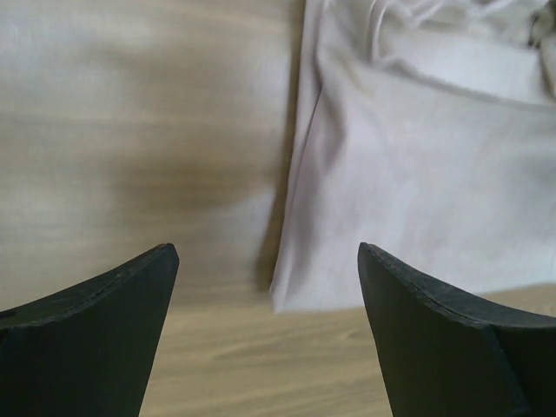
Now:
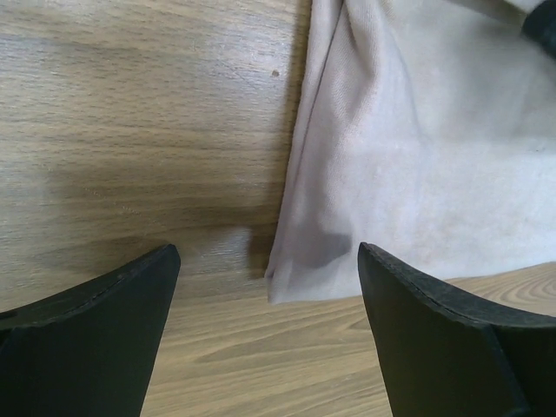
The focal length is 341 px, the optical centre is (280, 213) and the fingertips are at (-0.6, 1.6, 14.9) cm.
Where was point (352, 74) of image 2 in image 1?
[329, 133]
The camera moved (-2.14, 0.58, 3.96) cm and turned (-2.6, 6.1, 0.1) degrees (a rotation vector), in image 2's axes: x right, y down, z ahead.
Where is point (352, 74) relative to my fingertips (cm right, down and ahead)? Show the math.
Match in image 1: (329, 133)
Lens distortion: small
Corrected for the turn = (329, 133) rotated by (2.6, -6.1, -0.1) degrees = (293, 117)
Disparity in x = 293 − 352 = -59 px
Pixels from centre = 293 − 280 = 13 px
Depth = (focal length × move right − pixels from centre × move ahead) / disparity = (341 × (-2.14) − 13 × 3.96) / (-59) = (-729.74 − 51.48) / (-59) = -781.22 / (-59) = 13.2 cm
Right of the camera = (x − centre x) × depth / focal length = (352 − 280) × 13.2 / 341 = 2.8 cm
Down from the camera = (y − centre y) × depth / focal length = (74 − 213) × 13.2 / 341 = -5.4 cm
Offset = (right, down, depth) − fingertips = (2.8, -5.4, 13.2) − (-0.6, 1.6, 14.9) = (3.4, -7.0, -1.7) cm
Between the fingers? no
